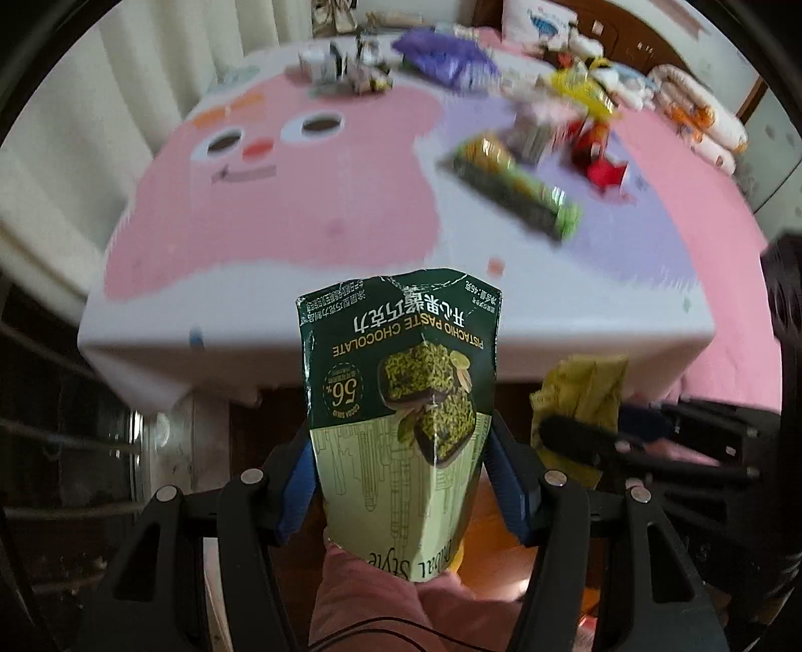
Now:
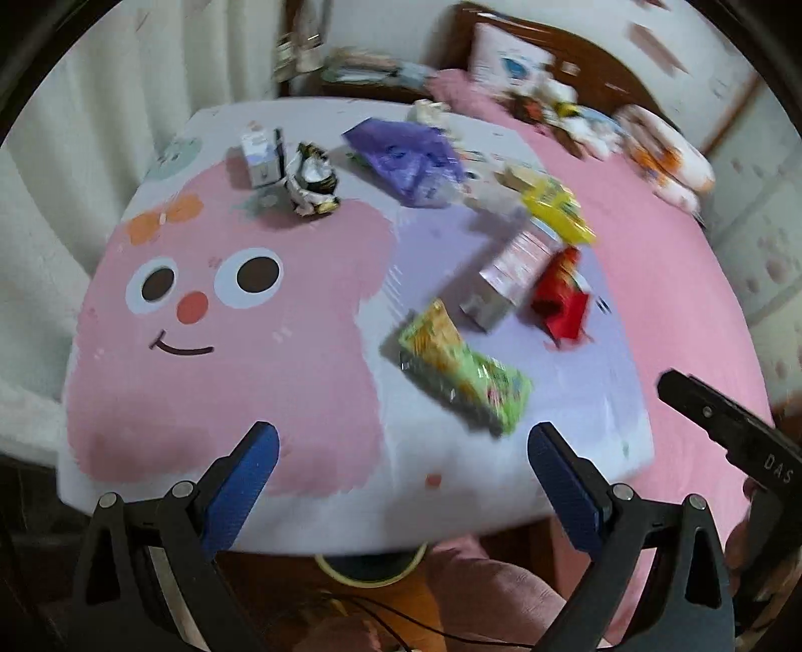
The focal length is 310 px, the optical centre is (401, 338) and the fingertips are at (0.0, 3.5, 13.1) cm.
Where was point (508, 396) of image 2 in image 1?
[560, 205]
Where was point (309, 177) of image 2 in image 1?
[367, 59]
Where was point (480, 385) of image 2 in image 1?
[532, 183]
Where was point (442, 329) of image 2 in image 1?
[491, 145]
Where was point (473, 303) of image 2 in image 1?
[515, 137]
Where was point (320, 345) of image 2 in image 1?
[381, 159]
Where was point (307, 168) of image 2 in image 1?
[364, 53]
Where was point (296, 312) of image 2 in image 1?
[359, 142]
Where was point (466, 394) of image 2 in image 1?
[518, 192]
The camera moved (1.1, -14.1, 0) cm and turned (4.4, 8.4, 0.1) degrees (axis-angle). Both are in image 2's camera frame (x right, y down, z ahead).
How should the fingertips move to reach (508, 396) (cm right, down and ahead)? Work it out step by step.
Same point in image 1: (560, 205)
Lens distortion: too large to triangulate
Estimated depth ~ 24.1 cm
Right of the camera ~ 8.8 cm
Down from the camera ~ 4.8 cm
From the fingertips = (right, down, depth) - fingertips = (8.8, 4.8, 24.1) - (0.0, 3.5, 13.1) = (8.8, 1.3, 11.0) cm
Would the fingertips close on that exact spot? no
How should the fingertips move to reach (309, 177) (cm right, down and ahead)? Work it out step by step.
Same point in image 1: (367, 59)
Lens distortion: too large to triangulate
Estimated depth ~ 25.0 cm
Right of the camera ~ -8.5 cm
Down from the camera ~ -14.9 cm
From the fingertips = (right, down, depth) - fingertips = (-8.5, -14.9, 25.0) - (0.0, 3.5, 13.1) = (-8.5, -18.4, 11.9) cm
Would the fingertips close on that exact spot? no
